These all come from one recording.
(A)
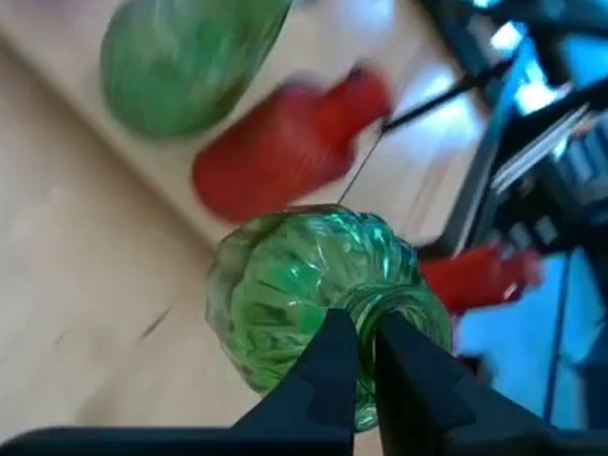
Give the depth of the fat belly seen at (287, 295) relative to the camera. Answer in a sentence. The fat belly seen at (287, 295) sits about 14.0 centimetres away.
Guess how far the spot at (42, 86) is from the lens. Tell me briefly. 29.8 centimetres or so.
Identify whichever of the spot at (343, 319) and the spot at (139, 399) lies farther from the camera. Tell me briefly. The spot at (139, 399).
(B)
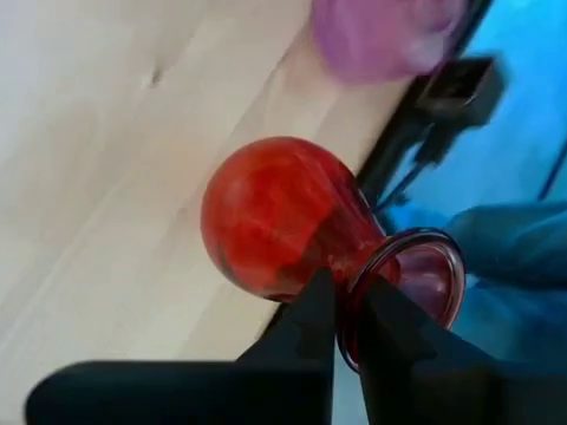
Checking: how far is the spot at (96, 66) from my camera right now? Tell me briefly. Close to 19.2 centimetres.
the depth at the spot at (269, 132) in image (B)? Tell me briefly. Roughly 24.4 centimetres.
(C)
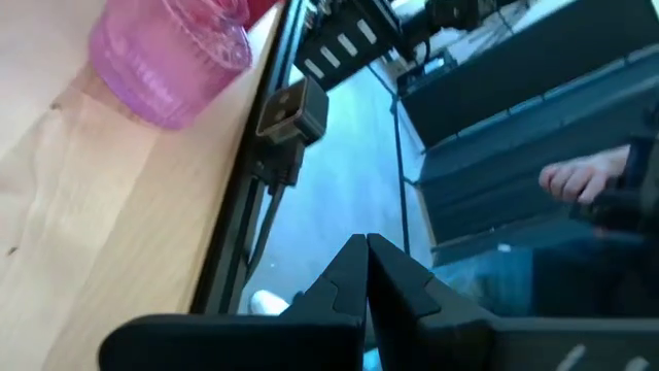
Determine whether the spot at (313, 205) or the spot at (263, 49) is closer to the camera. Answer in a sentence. It looks like the spot at (263, 49) is nearer.
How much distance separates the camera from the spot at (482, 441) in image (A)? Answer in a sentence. The camera is 4.9 centimetres from the spot at (482, 441) in image (A).
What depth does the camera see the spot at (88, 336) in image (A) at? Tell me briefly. 27.5 centimetres, roughly.
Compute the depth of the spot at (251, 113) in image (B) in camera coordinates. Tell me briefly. About 23.5 centimetres.
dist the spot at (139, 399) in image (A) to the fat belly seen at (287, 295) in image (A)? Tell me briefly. Approximately 19.0 centimetres.
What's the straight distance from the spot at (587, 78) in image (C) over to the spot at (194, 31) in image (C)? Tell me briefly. Close to 308.2 centimetres.
